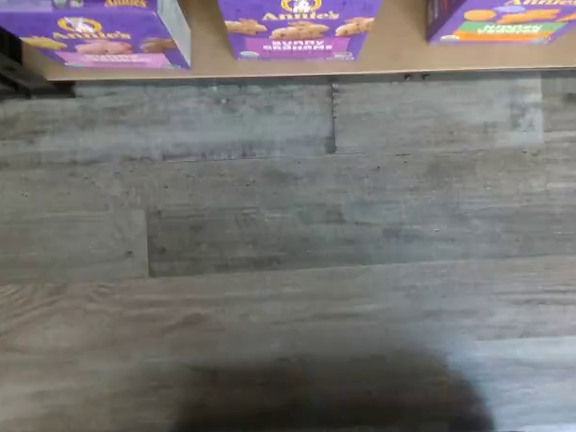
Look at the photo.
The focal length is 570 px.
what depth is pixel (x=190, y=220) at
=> around 28.2 in
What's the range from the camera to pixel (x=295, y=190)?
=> around 28.3 in
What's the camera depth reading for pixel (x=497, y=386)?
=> around 28.1 in
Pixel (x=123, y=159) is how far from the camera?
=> around 28.3 in
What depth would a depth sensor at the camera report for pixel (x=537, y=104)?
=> around 28.5 in
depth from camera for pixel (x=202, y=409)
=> around 28.0 in
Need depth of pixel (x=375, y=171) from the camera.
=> around 28.3 in
